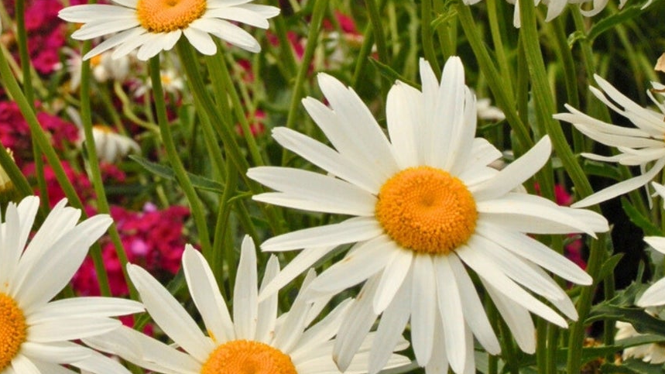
the yellow flower center near (426, 211), width
A) 0.8 centimeters
B) 0.4 centimeters
C) 1.5 centimeters
D) 2.8 centimeters
Answer: D
